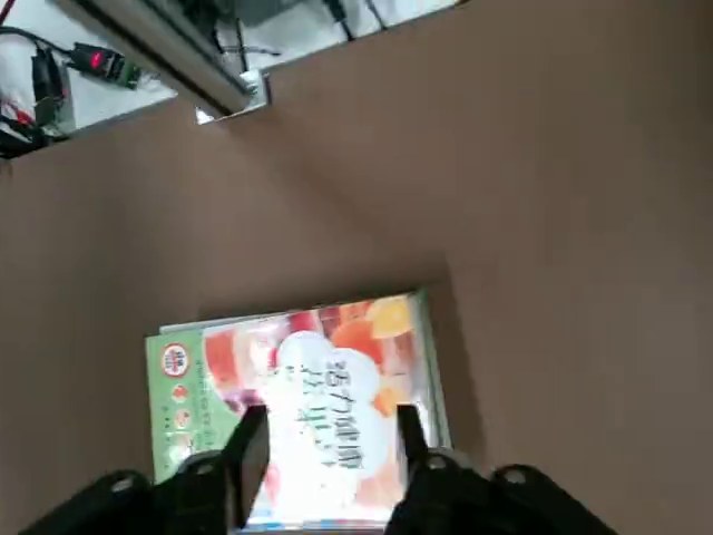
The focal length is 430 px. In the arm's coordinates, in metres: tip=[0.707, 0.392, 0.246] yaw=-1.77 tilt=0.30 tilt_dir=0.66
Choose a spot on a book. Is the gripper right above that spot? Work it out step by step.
Book: at (332, 368)
Spot straight below the gripper: (402, 357)
Error right in the picture ≈ -0.056 m
Error up in the picture ≈ -0.009 m
Picture right, in the arm's axes = (cos(yaw), sin(yaw)) = (cos(-1.77), sin(-1.77)) = (-0.198, -0.980)
Picture up, in the arm's axes = (-sin(yaw), cos(yaw)) = (0.980, -0.198)
Move = error right × picture right + error up × picture up = -0.056 × (-0.198, -0.980) + (-0.009) × (0.980, -0.198) = (0.002, 0.057) m
Goal = tip + move = (0.707, 0.392) + (0.002, 0.057) = (0.709, 0.449) m
Distance to move = √(0.002² + 0.057²) = 0.057 m
Lined up (within 0.02 m)? 0.057 ≥ 0.02, so no
